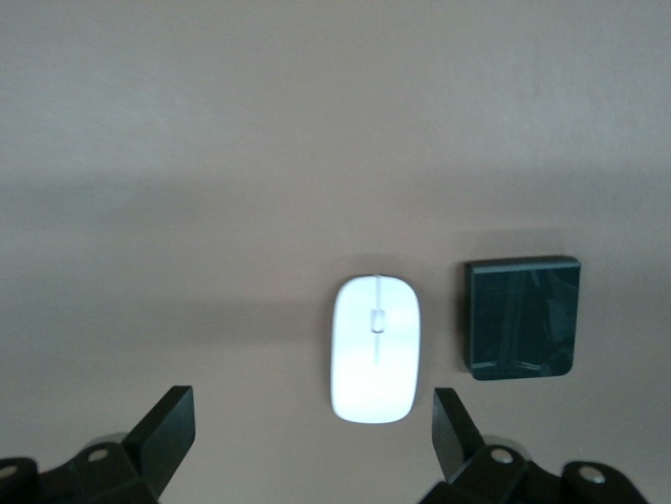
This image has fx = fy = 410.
Determine whether the white mouse at [375, 349] is located at a distance greater than 15 cm from the camera.
Answer: Yes
Okay, pixel [396, 235] versus pixel [462, 422]: which one's closer to the camera?
Answer: Pixel [462, 422]
I want to know how far pixel [589, 151] is from the camera. Round it.
Answer: 26 cm
Kindly provide the distance between the white mouse at [375, 349] and pixel [462, 422]. Round it.
Answer: 14 cm
What is the distance between pixel [589, 151] and pixel [223, 163], measured point to point? Round it.
Answer: 24 cm
